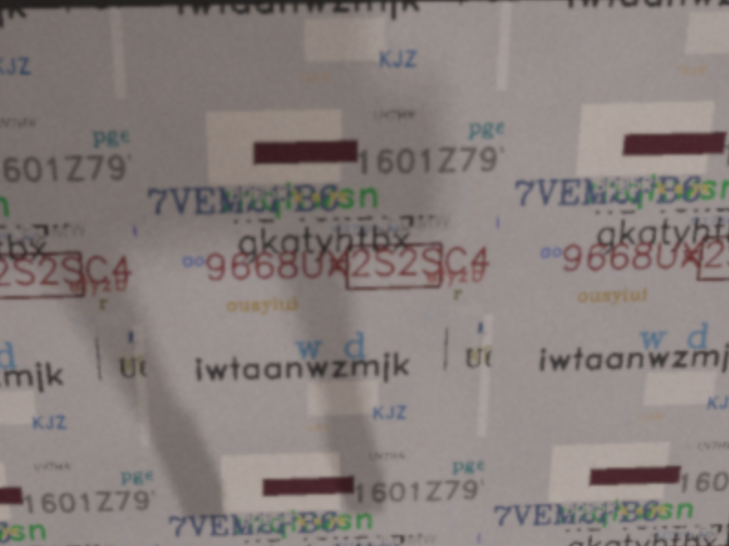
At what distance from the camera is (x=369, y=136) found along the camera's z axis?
160 millimetres

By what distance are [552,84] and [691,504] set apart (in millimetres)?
92

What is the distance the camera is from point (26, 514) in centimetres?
17.0

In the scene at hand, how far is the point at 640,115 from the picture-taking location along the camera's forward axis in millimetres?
166

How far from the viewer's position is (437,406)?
0.17 metres

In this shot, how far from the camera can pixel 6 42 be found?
14.8cm

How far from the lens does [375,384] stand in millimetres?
172

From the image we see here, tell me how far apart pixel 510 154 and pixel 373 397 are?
5.3cm

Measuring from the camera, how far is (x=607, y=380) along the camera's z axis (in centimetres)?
17.8

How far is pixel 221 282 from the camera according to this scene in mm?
163

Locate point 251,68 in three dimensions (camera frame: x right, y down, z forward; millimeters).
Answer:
(-20, -36, 155)

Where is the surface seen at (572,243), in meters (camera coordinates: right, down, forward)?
(0.039, -0.005, 0.170)

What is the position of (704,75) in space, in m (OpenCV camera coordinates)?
(0.060, -0.035, 0.165)

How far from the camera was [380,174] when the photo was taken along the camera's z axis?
16.2 centimetres
